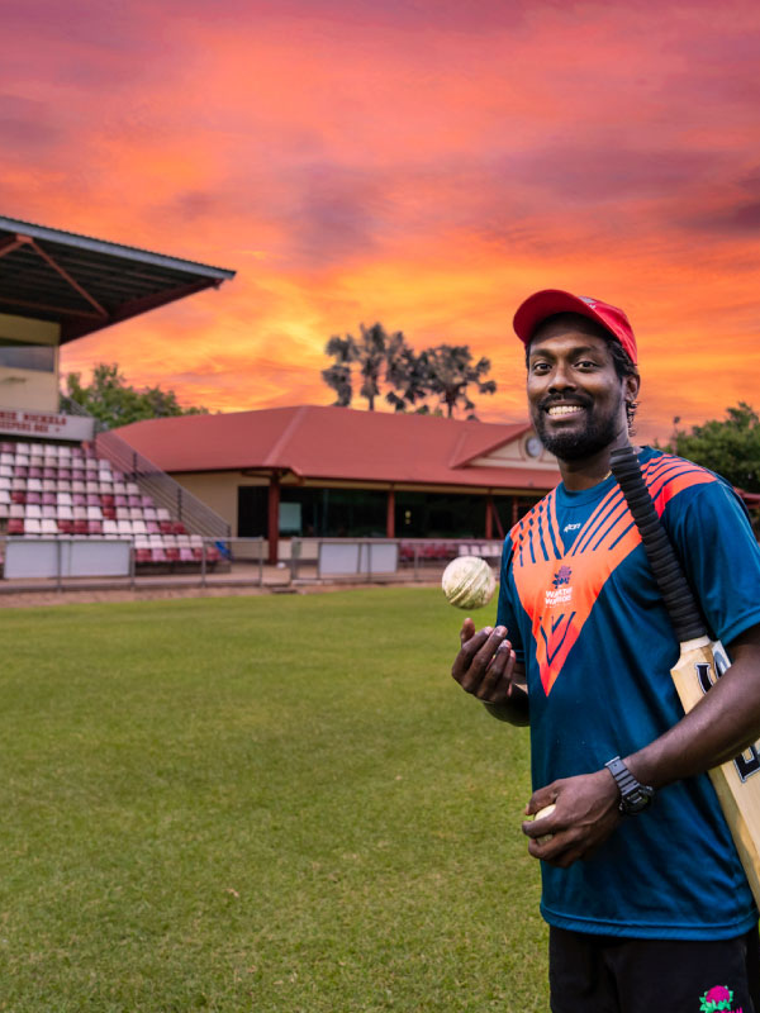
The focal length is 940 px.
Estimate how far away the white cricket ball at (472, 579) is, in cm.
277.5
